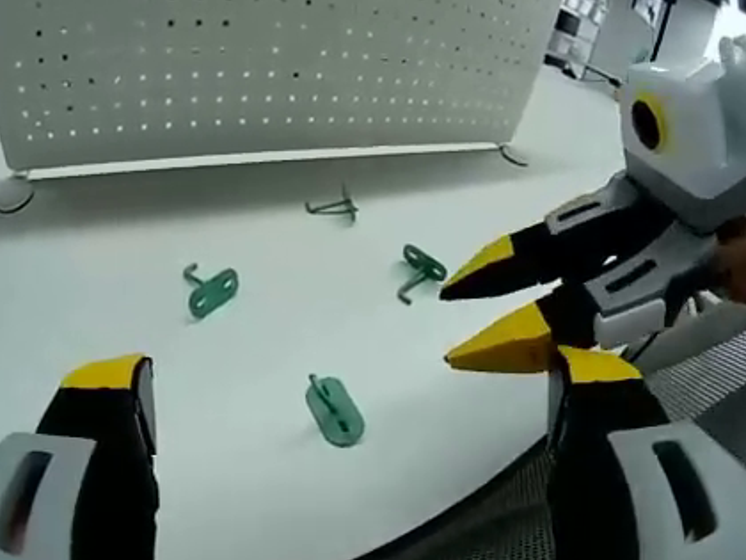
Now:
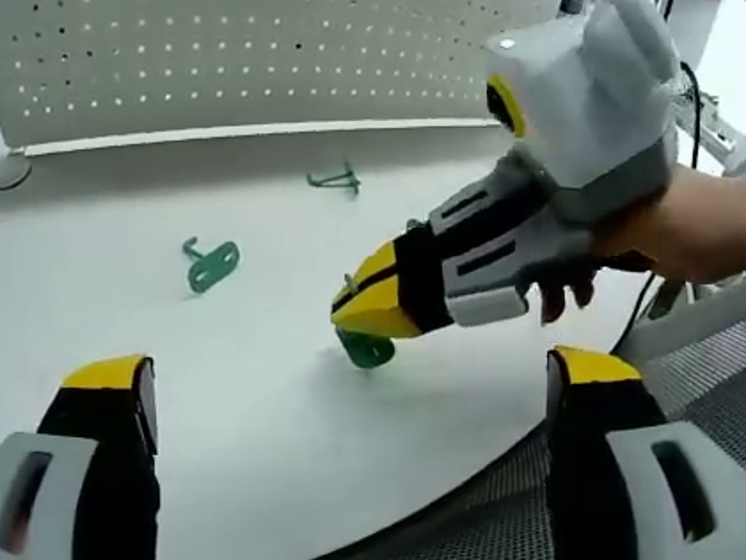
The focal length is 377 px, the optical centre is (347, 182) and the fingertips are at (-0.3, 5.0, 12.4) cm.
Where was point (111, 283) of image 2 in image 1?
[112, 307]
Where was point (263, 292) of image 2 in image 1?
[263, 319]
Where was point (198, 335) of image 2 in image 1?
[198, 359]
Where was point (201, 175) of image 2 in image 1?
[201, 202]
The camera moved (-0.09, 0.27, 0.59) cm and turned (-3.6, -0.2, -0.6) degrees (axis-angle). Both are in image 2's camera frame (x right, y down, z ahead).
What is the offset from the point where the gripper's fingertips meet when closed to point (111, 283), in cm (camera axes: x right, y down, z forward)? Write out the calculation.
In image 1: (112, 307)
Lens distortion: too large to triangulate
Depth ≈ 21.8 cm
Right of the camera ≈ -16.5 cm
Down from the camera ≈ 7.0 cm
From the fingertips = (right, down, depth) − fingertips = (-16.5, 7.0, 21.8) − (-0.3, 5.0, 12.4) = (-16.2, 2.0, 9.4) cm
Would closing now pinch that exact spot? no
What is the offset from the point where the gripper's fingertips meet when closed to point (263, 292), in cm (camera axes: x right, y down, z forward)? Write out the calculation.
In image 1: (263, 319)
Lens distortion: small
With the camera's turn undone = (263, 319) rotated by (3.6, 0.2, 0.6) degrees = (265, 292)
Shift in x = 265 − 263 = 2 px, too small to triangulate
Depth ≈ 24.8 cm
Right of the camera ≈ -5.8 cm
Down from the camera ≈ 7.6 cm
From the fingertips = (right, down, depth) − fingertips = (-5.8, 7.6, 24.8) − (-0.3, 5.0, 12.4) = (-5.5, 2.6, 12.4) cm
Would closing now pinch that exact spot? no
